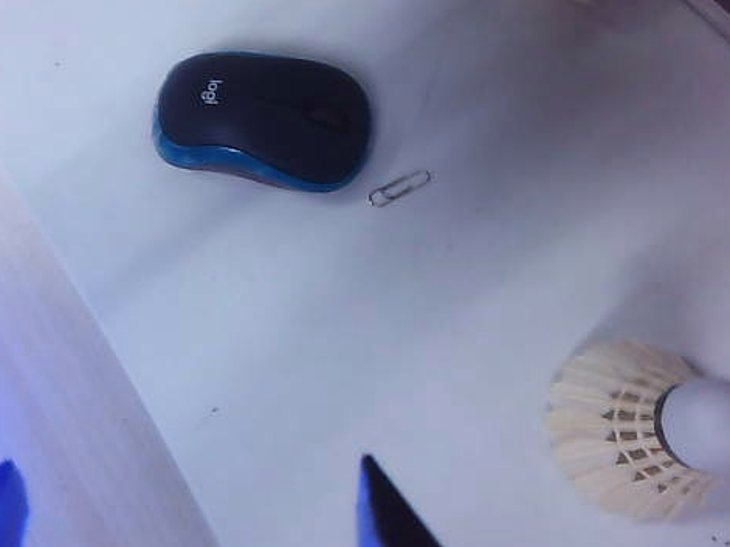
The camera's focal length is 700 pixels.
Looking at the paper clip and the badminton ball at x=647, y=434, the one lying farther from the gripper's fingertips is the paper clip.
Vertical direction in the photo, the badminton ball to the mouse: up.
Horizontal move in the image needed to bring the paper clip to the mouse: left.
